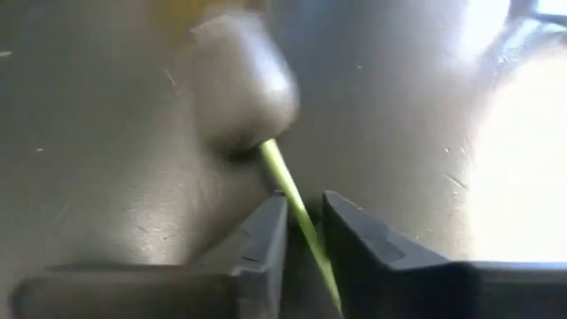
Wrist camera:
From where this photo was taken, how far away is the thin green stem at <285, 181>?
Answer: The camera is 90 mm from the thin green stem at <285, 181>.
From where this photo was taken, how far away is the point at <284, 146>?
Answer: The camera is 92 mm from the point at <284, 146>.
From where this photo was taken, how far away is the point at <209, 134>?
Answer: The camera is 90 mm from the point at <209, 134>.
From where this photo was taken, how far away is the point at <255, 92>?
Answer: The camera is 91 mm from the point at <255, 92>.
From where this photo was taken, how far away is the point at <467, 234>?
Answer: The camera is 99 mm from the point at <467, 234>.
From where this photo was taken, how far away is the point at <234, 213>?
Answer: The camera is 87 mm from the point at <234, 213>.
